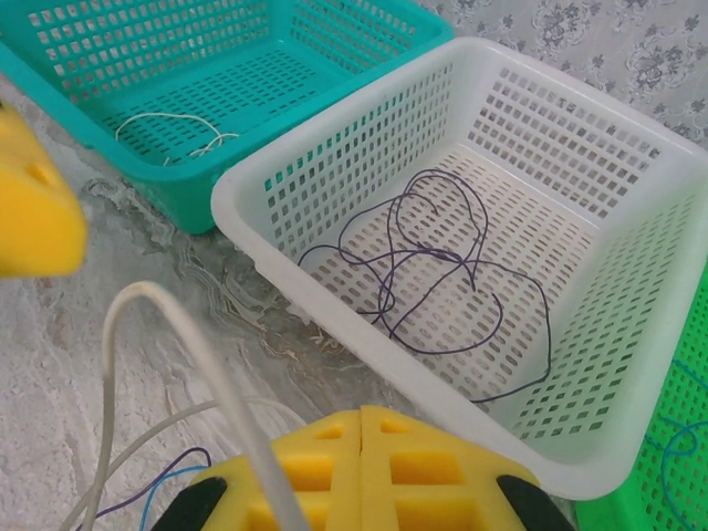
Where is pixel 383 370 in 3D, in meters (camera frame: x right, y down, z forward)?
(0.013, 0.049, 0.205)

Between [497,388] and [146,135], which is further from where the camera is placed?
[146,135]

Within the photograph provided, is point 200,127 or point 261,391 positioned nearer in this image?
point 261,391

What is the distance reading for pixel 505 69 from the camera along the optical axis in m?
0.42

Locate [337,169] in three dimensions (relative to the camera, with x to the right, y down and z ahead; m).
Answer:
(-0.014, -0.076, 0.340)

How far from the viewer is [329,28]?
507mm

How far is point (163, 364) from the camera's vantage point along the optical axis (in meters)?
0.29

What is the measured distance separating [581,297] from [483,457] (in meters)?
0.34

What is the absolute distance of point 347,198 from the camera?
0.37m

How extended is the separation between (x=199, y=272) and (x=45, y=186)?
26.2cm

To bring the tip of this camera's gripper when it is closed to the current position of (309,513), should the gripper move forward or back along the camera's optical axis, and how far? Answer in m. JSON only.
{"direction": "back", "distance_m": 0.035}

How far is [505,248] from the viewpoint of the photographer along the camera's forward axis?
1.300ft

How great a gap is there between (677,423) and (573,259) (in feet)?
0.50

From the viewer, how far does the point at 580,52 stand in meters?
0.50

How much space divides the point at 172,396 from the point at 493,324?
0.24 metres

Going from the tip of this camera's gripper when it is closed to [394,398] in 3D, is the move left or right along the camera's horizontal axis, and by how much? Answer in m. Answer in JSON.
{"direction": "right", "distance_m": 0.026}

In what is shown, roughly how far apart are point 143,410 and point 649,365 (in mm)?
299

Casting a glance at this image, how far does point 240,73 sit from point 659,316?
47.2 cm

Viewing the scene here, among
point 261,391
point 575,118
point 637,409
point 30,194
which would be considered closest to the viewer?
point 30,194

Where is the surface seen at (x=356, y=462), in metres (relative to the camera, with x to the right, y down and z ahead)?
(0.000, 0.031, 0.067)

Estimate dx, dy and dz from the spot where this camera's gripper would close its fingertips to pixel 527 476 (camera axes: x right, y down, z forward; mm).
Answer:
(24, -4, -30)

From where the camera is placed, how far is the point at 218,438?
0.27 metres

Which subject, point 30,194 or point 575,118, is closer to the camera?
point 30,194

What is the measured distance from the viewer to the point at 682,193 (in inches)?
14.19

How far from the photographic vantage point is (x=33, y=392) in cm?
27.1

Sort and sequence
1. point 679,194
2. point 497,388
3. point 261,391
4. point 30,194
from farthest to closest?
point 679,194
point 497,388
point 261,391
point 30,194

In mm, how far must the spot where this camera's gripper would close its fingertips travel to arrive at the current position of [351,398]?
215
